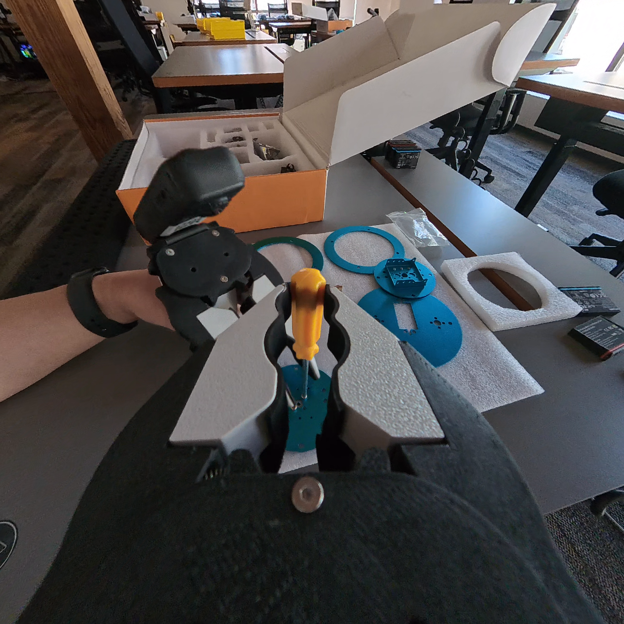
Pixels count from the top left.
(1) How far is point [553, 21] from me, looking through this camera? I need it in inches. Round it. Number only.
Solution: 60
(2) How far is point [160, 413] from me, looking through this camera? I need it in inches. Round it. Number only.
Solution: 3
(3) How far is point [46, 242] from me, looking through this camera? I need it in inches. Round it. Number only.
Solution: 15
